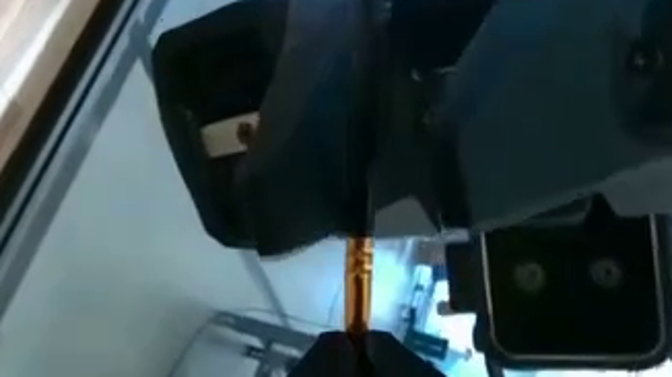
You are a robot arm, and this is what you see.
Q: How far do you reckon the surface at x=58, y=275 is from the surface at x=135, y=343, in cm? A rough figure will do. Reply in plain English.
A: The distance separating the surface at x=58, y=275 and the surface at x=135, y=343 is roughly 58 cm.
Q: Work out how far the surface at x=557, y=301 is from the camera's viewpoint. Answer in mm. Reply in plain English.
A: The surface at x=557, y=301 appears at a camera distance of 175 mm.
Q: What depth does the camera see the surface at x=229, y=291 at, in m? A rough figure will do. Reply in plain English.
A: The range from the camera to the surface at x=229, y=291 is 3.08 m.
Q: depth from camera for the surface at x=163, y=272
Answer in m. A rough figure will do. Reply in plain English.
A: Measured from the camera, the surface at x=163, y=272 is 2.44 m away.
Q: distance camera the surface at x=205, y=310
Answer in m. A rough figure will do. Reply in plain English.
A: From where the picture was taken, the surface at x=205, y=310 is about 2.84 m away.
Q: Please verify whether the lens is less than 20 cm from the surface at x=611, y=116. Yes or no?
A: yes
